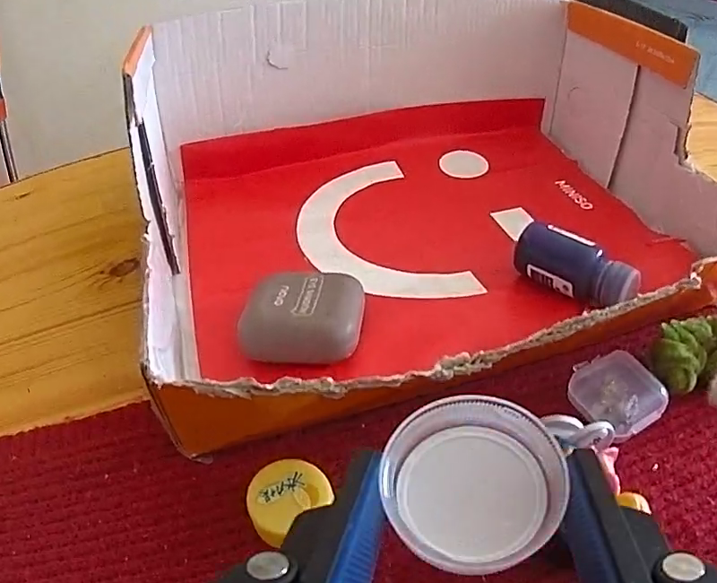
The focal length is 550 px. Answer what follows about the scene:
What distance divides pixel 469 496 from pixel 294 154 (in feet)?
0.91

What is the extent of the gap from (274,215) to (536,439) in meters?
0.23

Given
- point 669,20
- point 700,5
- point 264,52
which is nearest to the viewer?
point 264,52

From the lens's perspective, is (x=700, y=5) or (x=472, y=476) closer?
(x=472, y=476)

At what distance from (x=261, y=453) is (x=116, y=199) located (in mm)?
235

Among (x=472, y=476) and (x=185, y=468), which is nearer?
(x=472, y=476)

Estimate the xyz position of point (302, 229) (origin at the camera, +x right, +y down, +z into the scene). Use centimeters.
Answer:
(-3.1, -3.4, 29.9)

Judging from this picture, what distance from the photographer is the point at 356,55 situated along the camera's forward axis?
1.065 feet

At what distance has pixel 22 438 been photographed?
0.668 ft

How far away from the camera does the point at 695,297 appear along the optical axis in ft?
0.70

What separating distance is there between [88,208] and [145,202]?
150mm

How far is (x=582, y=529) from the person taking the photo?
90 mm

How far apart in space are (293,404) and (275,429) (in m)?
0.02

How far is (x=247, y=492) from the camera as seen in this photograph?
172 millimetres

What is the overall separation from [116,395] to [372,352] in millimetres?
116

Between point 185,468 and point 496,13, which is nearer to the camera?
point 185,468

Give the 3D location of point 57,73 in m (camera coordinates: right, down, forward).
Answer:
(-0.698, -0.484, 1.036)

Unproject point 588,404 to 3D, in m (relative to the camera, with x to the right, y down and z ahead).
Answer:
(0.087, 0.044, 0.194)

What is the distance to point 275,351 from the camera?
0.689ft

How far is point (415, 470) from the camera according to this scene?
118 mm

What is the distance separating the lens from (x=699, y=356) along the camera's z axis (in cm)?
19.5

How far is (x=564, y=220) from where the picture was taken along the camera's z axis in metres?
0.30

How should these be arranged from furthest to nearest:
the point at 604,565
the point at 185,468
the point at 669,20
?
the point at 669,20, the point at 185,468, the point at 604,565
